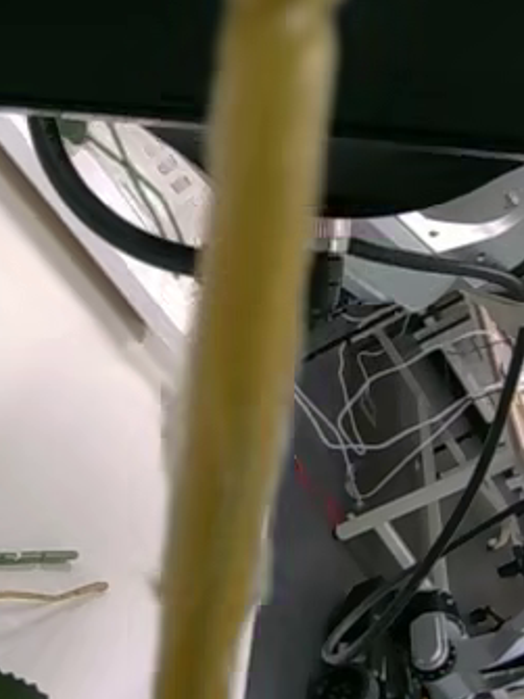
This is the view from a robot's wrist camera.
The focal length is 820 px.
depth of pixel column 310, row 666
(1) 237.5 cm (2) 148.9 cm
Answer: (1)
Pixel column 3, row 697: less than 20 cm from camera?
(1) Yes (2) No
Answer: (2)
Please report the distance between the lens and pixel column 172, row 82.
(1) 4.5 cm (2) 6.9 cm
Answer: (2)
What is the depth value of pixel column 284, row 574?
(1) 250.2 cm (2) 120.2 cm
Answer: (1)
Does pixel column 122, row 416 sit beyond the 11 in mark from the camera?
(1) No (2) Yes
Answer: (2)
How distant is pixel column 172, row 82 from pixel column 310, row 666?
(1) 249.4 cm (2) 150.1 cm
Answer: (1)
